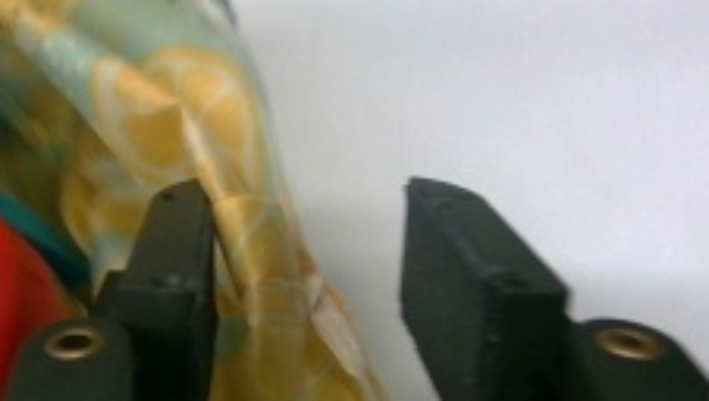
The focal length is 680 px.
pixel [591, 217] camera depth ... 18cm
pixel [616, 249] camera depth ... 18cm
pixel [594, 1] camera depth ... 24cm
